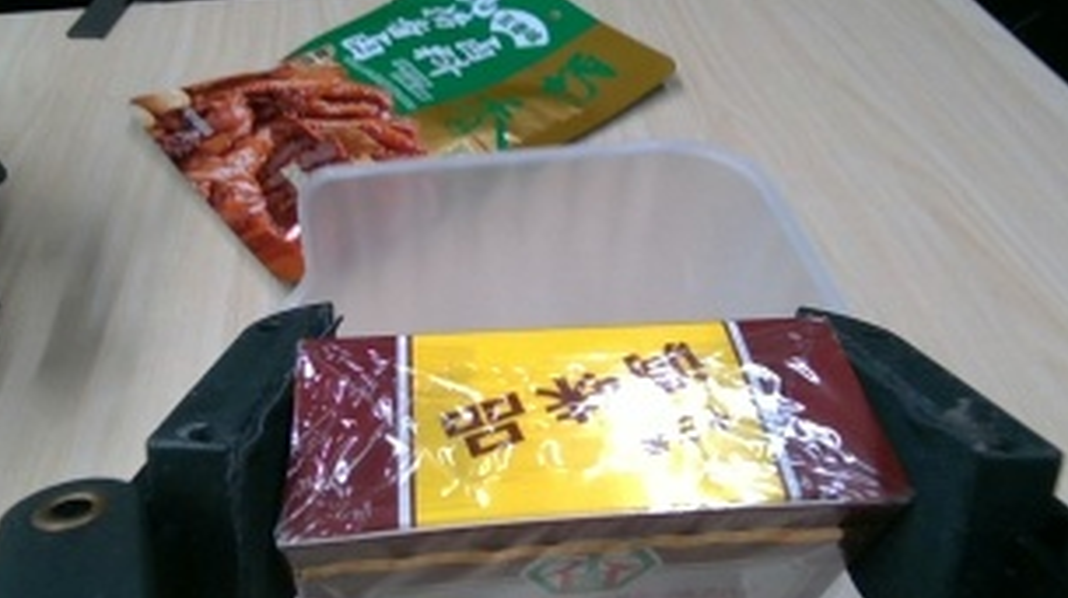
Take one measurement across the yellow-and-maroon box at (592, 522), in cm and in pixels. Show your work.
Real size ~ 5.9 cm
Opposite edges: (278, 537), (897, 509)
Apparent size = sqrt((897 - 278)**2 + (537 - 509)**2) = 620 px
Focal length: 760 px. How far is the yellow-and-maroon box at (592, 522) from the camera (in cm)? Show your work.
Distance = focal length * real size / apparent size = 760 * 5.9 / 620 = 7.2 cm
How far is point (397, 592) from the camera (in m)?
0.076
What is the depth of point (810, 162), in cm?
35.1
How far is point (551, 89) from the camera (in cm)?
38.4
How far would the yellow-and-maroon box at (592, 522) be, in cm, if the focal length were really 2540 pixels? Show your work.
Distance = focal length * real size / apparent size = 2540 * 5.9 / 620 = 24.2 cm
